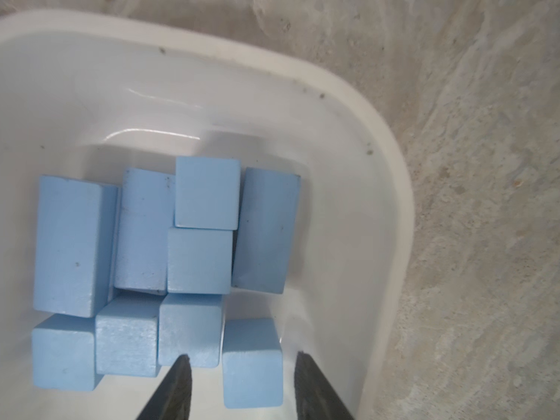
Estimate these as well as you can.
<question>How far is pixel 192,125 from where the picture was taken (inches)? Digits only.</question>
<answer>5.2</answer>
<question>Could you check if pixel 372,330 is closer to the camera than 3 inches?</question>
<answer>no</answer>
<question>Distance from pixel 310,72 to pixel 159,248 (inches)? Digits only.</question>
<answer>4.0</answer>
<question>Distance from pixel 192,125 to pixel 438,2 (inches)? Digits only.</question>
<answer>5.9</answer>
